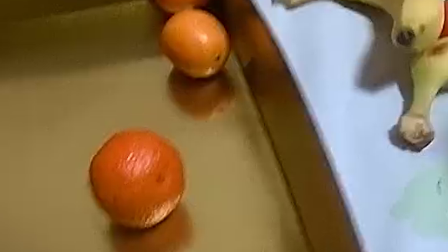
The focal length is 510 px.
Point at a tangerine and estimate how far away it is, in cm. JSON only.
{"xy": [139, 167], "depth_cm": 20.6}
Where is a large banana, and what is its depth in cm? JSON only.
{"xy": [413, 1], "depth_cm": 26.5}
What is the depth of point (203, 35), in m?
0.27
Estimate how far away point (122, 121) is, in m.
0.27
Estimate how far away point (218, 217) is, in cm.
22.4
